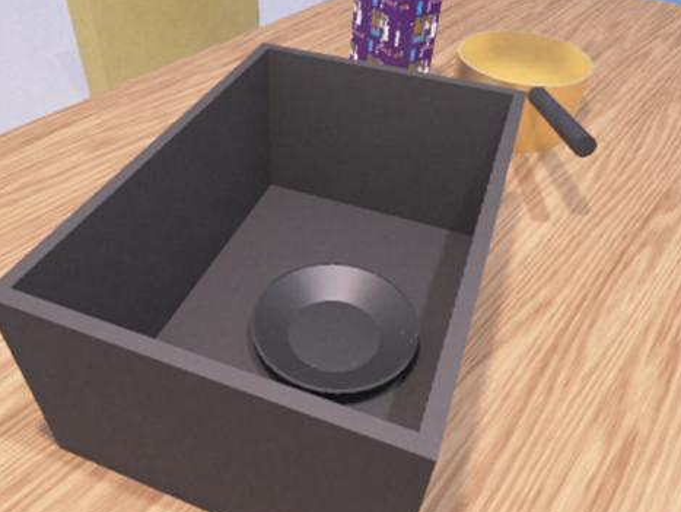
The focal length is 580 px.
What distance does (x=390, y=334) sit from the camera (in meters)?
0.52

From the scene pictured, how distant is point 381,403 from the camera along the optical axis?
1.566 ft

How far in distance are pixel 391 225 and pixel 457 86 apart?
0.17 metres

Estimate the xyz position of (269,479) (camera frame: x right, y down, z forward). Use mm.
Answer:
(-42, 129, 335)

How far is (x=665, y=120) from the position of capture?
0.86 m

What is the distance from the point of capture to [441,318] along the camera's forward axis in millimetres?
549

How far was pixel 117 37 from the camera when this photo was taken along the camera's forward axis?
1.91 meters

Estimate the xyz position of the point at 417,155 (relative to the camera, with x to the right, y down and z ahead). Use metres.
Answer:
(0.078, -0.102, 0.597)

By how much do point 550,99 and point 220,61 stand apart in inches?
20.54

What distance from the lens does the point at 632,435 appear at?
1.564 ft

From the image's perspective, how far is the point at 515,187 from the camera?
717 millimetres

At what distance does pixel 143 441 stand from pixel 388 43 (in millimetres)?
574

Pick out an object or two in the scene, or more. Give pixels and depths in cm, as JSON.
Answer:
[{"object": "pot", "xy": [534, 67], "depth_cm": 85.3}, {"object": "box", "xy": [395, 21], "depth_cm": 71.8}, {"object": "plate", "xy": [334, 327], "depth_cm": 52.7}]

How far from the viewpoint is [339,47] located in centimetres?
99.1

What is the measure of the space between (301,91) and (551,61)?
1.395 feet
